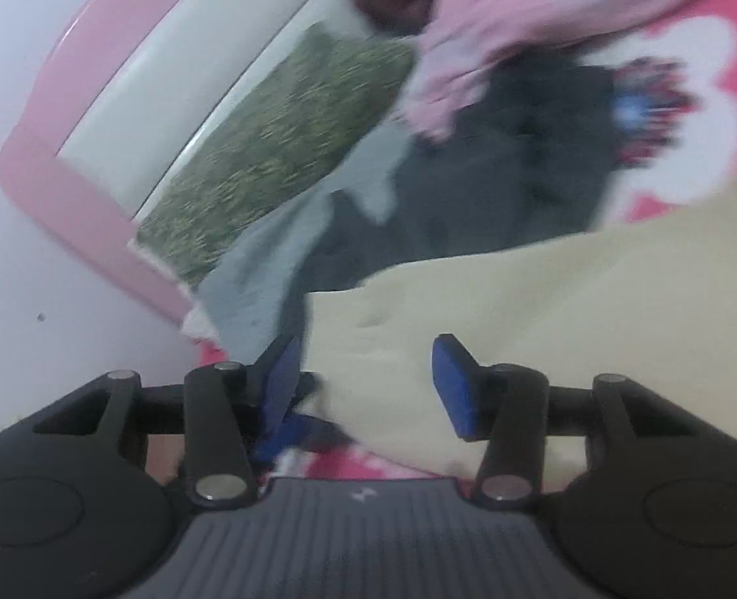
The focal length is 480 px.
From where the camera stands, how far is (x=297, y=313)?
0.46 metres

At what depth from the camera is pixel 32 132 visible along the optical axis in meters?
0.73

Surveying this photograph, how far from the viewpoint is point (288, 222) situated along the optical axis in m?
0.59

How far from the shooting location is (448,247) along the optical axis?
375 millimetres

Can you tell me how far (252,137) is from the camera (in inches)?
24.52

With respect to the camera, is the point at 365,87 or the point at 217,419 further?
the point at 365,87

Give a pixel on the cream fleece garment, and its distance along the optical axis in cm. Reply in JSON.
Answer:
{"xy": [581, 300], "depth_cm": 28.5}

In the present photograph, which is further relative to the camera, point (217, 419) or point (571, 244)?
point (571, 244)

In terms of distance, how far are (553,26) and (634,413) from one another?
43.6 cm

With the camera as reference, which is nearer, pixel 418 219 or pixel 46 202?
pixel 418 219

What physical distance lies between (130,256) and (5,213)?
29.4 cm

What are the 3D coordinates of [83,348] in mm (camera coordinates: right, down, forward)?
(-604, 121, 902)

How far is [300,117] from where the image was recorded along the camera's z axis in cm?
61.1

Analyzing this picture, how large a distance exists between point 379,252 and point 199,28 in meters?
0.68

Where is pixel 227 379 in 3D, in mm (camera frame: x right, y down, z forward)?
(-27, 16, 90)

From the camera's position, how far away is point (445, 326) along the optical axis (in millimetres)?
345

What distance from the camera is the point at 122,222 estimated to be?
83.5 cm

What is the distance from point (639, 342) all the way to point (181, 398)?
0.24m
